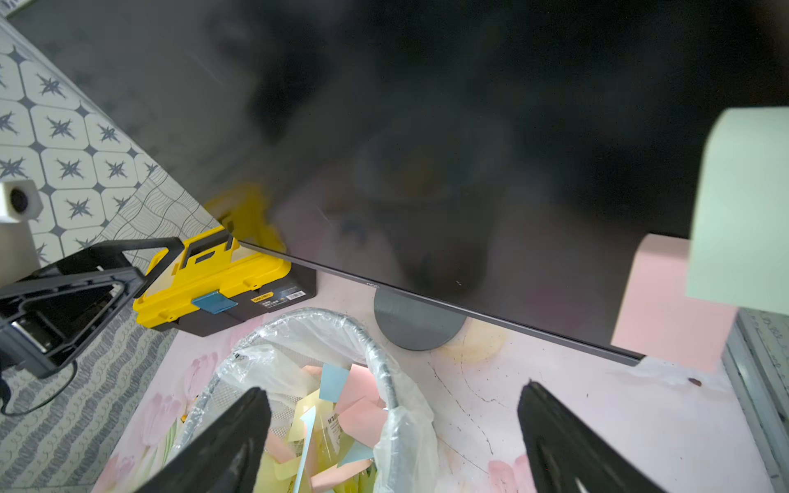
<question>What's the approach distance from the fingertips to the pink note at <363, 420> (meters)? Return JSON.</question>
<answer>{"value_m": 0.150}</answer>
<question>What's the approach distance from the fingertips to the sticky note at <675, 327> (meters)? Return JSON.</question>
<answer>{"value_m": 0.068}</answer>
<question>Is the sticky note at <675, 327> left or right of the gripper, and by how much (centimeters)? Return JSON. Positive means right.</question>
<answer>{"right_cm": 17.3}</answer>
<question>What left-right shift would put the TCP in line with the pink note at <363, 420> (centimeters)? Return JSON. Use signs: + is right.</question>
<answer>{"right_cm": -3.6}</answer>
